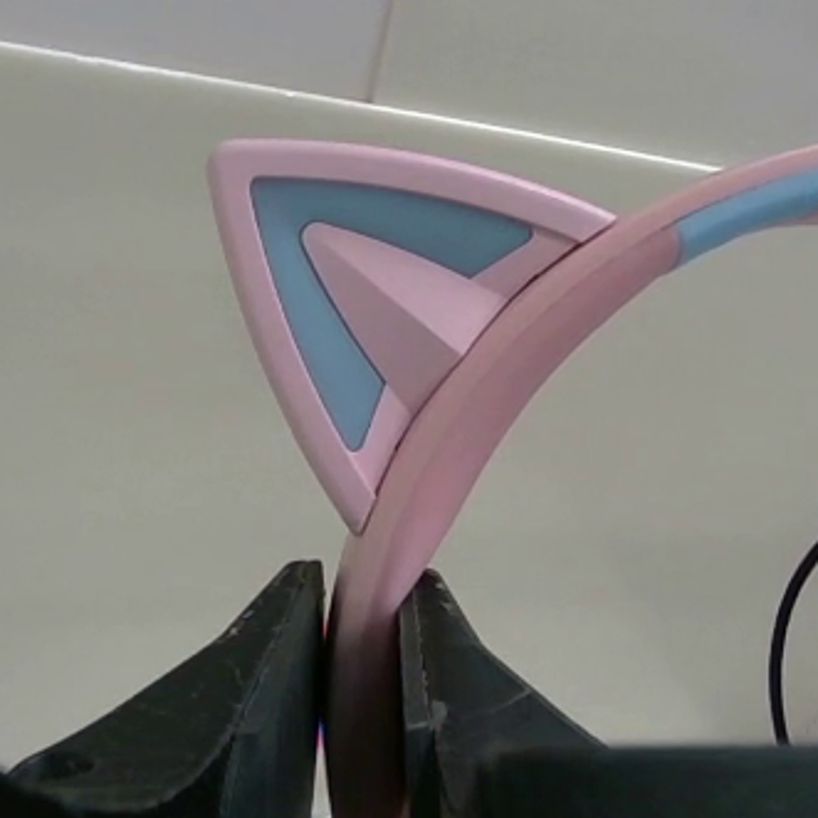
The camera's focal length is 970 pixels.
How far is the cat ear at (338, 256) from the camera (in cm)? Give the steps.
True size ≈ 4.4 cm
Edge pixels: (216, 156), (461, 356)
Size in pixels = √((461 - 216)² + (356 - 156)²) = 316 px
Depth = focal length × true size / size in pixels = 970 × 4.4 / 316 = 13.5 cm
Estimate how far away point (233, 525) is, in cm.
57.1
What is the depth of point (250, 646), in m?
0.106
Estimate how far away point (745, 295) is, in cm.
56.5
